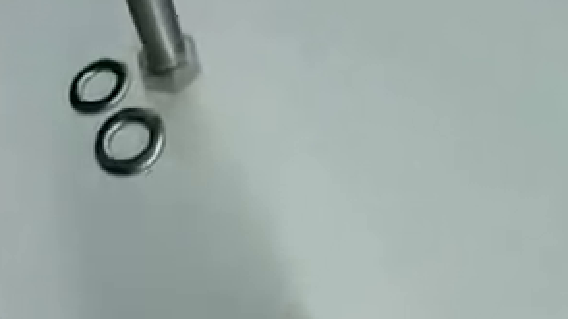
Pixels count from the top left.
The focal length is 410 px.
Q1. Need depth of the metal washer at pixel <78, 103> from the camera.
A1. approx. 193 millimeters

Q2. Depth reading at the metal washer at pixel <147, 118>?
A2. approx. 189 millimeters

